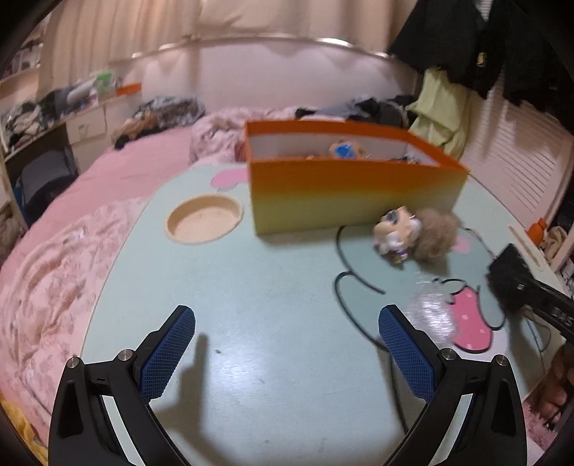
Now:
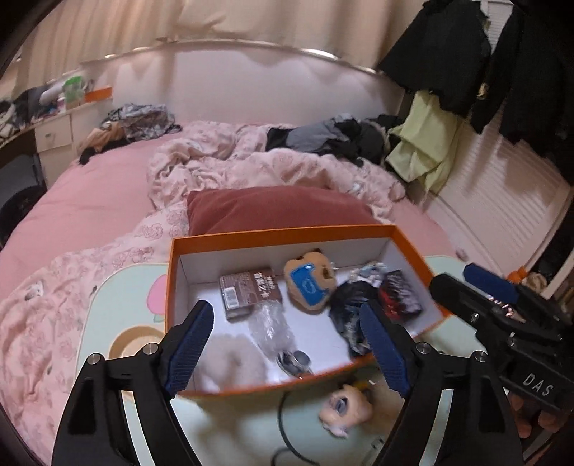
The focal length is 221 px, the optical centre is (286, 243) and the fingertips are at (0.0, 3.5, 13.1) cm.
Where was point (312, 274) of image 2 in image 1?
[352, 149]
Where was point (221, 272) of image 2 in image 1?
[281, 154]
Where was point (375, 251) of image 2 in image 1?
[399, 152]
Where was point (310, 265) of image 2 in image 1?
[349, 144]
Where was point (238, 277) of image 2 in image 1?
[294, 156]
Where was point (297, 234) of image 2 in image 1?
[337, 126]
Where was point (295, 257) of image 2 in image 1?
[337, 142]
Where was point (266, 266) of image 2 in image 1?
[315, 154]
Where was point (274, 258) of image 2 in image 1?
[320, 149]
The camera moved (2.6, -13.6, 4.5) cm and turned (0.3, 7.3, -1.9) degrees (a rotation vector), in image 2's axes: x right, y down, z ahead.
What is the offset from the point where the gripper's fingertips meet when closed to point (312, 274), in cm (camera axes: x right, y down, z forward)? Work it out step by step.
In image 1: (352, 149)
Lens distortion: too large to triangulate
Estimated depth ≈ 20.1 cm
Right of the camera = (x - centre x) × depth / focal length = (312 - 286) × 20.1 / 221 = 2.4 cm
Down from the camera = (y - centre y) × depth / focal length = (274 - 243) × 20.1 / 221 = 2.8 cm
From the fingertips = (right, down, depth) - fingertips = (2.4, 2.8, 20.1) - (0.0, 3.5, 13.1) = (2.4, -0.7, 7.0) cm
Between the fingers? no
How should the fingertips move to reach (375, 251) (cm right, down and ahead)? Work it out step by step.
In image 1: (399, 152)
Lens distortion: too large to triangulate
Estimated depth ≈ 25.6 cm
Right of the camera ≈ 10.9 cm
Down from the camera ≈ 0.9 cm
From the fingertips = (right, down, depth) - fingertips = (10.9, 0.9, 25.6) - (0.0, 3.5, 13.1) = (10.9, -2.6, 12.5) cm
Between the fingers? no
